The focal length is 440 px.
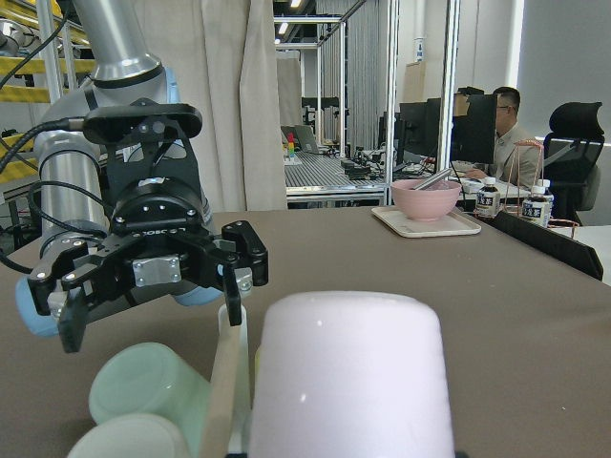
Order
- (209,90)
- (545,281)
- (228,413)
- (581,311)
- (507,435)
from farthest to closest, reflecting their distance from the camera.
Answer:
(209,90) > (545,281) > (581,311) > (507,435) > (228,413)

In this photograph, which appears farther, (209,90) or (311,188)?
(311,188)

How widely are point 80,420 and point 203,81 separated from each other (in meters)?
1.642

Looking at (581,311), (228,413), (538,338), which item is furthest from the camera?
(581,311)

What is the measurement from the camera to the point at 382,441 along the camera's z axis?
0.426 feet

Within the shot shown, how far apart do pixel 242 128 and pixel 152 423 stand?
1783 mm

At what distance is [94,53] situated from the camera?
0.551m

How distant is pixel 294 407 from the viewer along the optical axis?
144 mm

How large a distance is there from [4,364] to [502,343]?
2.175 feet

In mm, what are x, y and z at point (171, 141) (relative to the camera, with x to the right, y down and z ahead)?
(-99, -63, 324)

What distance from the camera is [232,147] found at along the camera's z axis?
1942 millimetres

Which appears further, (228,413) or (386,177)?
(386,177)

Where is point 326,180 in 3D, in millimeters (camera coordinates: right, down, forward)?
(100, -230, 2164)

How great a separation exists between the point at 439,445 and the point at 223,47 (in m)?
1.948

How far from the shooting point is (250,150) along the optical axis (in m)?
1.940

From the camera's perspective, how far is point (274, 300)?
2.468ft

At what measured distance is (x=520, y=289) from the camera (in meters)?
0.774

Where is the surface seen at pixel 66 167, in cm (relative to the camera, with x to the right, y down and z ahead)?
(-27.9, -7.0, 51.1)

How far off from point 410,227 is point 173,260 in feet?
3.122

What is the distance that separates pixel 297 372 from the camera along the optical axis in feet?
0.487

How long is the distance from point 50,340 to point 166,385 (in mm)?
448

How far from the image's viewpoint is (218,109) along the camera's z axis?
189.5cm

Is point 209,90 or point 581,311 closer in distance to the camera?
point 581,311
